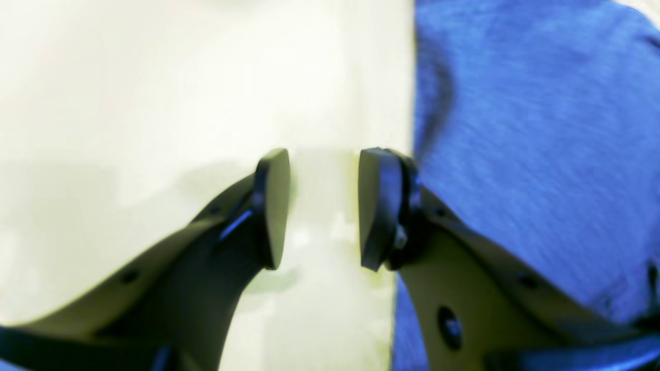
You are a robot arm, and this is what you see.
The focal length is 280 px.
Which of the spot at pixel x=357, y=136 and the spot at pixel x=170, y=169 is at the front, depth-wise?
Answer:
spot at pixel x=170, y=169
Find the distance between the spot at pixel x=342, y=14 and the camera. [inches] Round it. Just the number.
Answer:
7
depth check: the spot at pixel x=66, y=273 vs the spot at pixel x=603, y=166, which is farther
Answer:
spot at pixel x=603, y=166
Given the spot at pixel x=326, y=71 and the spot at pixel x=126, y=83, return the one farther from the camera.
Answer:
spot at pixel x=326, y=71
Q: distance between the spot at pixel x=170, y=169 and the spot at pixel x=357, y=136 (inches)? Round it. Just the number.
Answer:
4
